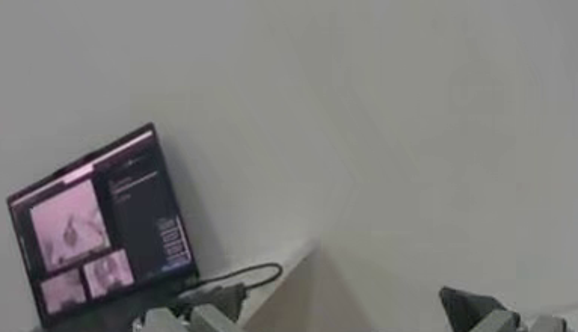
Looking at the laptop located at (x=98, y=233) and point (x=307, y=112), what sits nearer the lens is point (x=307, y=112).
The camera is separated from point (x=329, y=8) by 28.2 inches.
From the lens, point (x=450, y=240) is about 27.3 inches away.
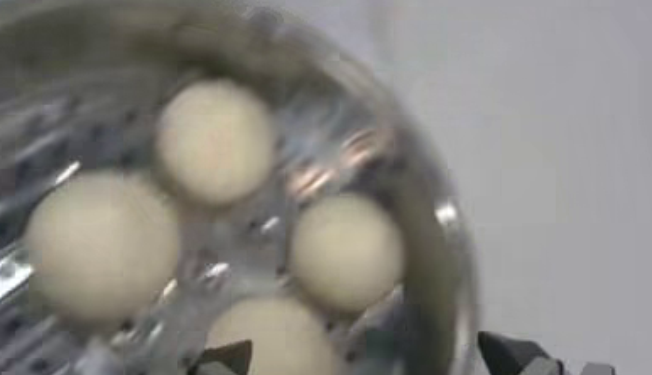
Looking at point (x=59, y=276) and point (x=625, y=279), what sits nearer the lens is point (x=59, y=276).
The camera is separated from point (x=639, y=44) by 18.5 inches.
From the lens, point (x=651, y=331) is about 15.6 inches away.
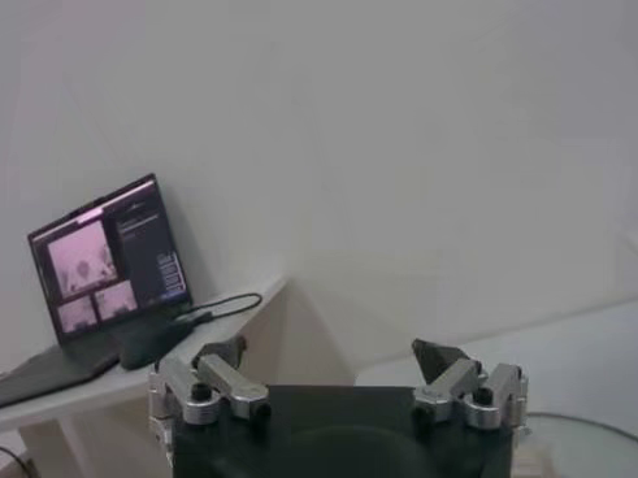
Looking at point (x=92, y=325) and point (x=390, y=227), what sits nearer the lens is point (x=390, y=227).
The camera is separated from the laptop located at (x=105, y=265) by 33.8 inches.
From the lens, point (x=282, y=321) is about 32.3 inches away.
